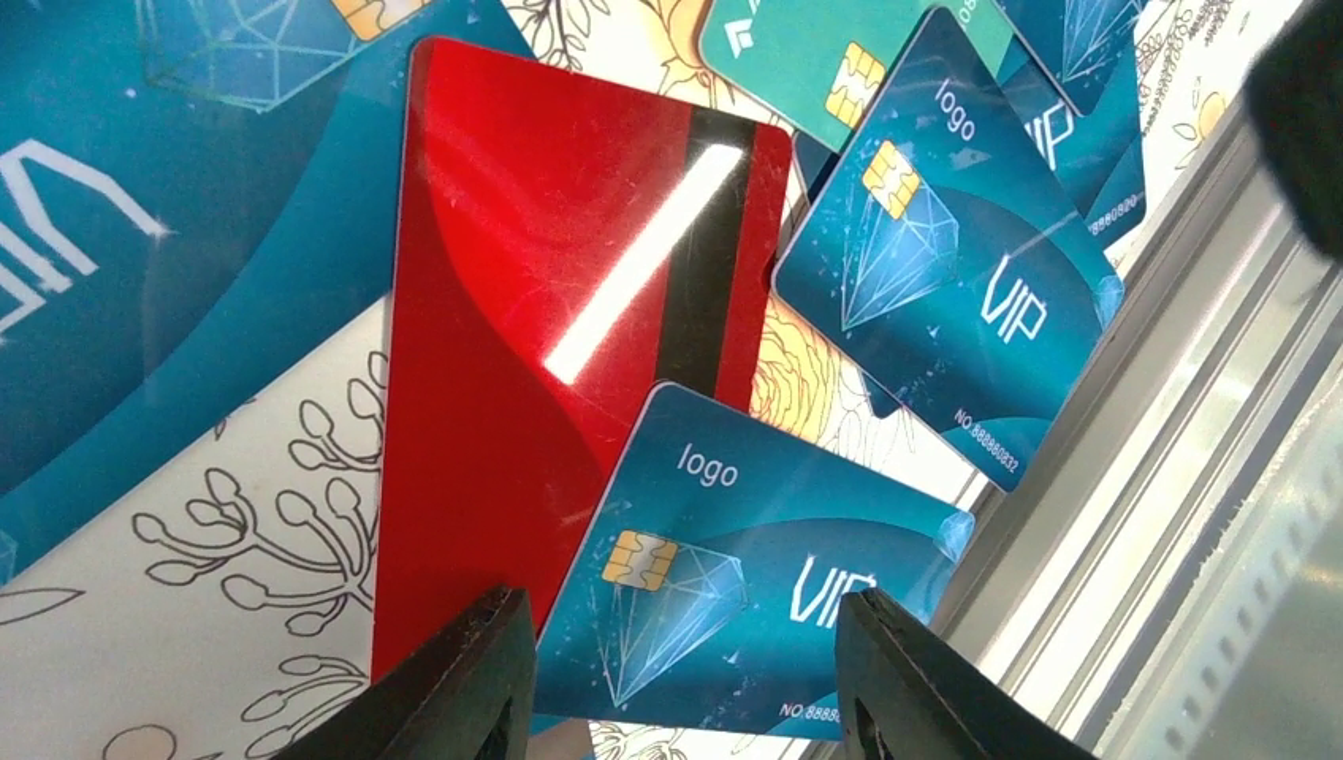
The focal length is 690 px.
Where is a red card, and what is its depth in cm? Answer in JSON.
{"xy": [594, 190], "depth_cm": 8.9}
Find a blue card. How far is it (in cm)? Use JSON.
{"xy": [748, 526], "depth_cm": 11.4}
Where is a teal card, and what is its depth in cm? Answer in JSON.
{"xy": [803, 51], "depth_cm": 9.9}
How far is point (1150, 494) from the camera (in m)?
0.176
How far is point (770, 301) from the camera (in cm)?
10.7
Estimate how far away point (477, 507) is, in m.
0.091
